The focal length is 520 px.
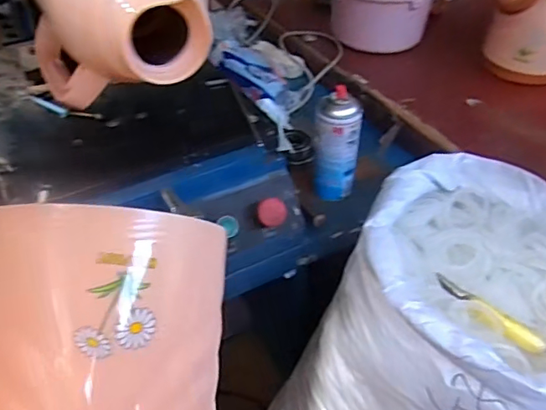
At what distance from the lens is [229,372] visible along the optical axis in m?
1.068

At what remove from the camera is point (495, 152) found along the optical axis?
0.797m

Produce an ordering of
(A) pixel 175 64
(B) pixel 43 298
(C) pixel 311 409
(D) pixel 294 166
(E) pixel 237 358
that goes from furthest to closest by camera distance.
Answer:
(E) pixel 237 358 → (D) pixel 294 166 → (C) pixel 311 409 → (A) pixel 175 64 → (B) pixel 43 298

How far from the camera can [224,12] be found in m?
1.068

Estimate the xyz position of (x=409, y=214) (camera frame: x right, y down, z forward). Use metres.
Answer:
(0.182, 0.013, 0.698)

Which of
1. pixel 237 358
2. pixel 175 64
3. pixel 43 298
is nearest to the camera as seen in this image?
pixel 43 298

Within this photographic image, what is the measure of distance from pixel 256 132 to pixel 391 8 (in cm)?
40.1

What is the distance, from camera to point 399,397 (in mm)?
599

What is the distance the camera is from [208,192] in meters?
0.636

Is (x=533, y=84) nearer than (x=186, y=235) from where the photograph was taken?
No

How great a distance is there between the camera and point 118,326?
274mm

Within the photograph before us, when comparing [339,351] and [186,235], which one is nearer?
[186,235]

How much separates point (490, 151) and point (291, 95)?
33.7 centimetres

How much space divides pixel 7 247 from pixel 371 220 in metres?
0.427

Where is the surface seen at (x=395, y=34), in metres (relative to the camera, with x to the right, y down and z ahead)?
(0.212, -0.295, 0.903)

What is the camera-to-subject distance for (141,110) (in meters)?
0.664

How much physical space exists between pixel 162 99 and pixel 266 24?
1.383 ft

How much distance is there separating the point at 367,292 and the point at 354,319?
4.6 centimetres

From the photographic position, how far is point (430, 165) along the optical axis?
0.710 m

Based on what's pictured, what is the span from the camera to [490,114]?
0.825 meters

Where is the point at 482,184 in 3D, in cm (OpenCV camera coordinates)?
(27.9, -2.7, 69.8)

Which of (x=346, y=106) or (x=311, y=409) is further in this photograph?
(x=311, y=409)

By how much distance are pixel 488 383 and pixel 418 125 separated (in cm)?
41.7
